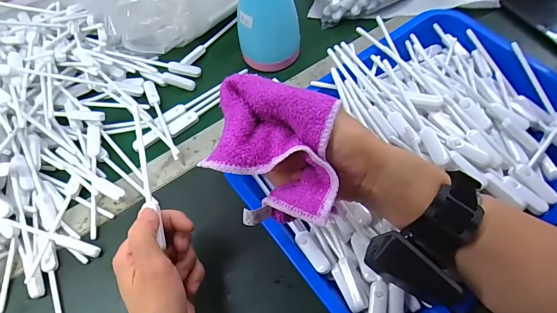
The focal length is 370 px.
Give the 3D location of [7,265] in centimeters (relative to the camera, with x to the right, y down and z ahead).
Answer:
(-28.6, 11.4, 38.9)

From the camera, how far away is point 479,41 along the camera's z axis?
44.6cm

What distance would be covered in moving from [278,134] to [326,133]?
3.8cm

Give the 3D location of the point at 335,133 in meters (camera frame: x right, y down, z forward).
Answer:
(0.042, -0.017, 0.270)

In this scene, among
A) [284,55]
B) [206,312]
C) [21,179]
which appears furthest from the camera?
[284,55]

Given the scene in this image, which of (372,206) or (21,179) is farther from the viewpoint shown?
(21,179)

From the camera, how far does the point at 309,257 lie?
345mm

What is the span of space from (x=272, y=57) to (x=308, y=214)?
0.934 ft

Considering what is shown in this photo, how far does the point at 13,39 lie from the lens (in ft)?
1.646

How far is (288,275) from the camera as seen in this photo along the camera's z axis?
0.379m

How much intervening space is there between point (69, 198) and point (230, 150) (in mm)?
260

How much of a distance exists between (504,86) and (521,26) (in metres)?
0.157

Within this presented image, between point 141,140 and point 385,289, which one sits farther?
point 141,140

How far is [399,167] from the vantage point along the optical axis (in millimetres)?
271

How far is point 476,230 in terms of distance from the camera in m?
0.271

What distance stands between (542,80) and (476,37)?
0.291ft

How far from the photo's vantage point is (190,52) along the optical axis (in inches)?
20.89

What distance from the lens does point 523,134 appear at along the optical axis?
15.07 inches

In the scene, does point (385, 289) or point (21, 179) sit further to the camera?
point (21, 179)

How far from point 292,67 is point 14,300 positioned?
0.418 metres

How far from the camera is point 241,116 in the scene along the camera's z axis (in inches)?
11.09

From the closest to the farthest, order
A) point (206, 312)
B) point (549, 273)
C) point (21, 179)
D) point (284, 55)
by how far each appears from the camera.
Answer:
point (549, 273)
point (206, 312)
point (21, 179)
point (284, 55)

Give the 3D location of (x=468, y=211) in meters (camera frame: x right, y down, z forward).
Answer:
(0.138, 0.039, 0.268)
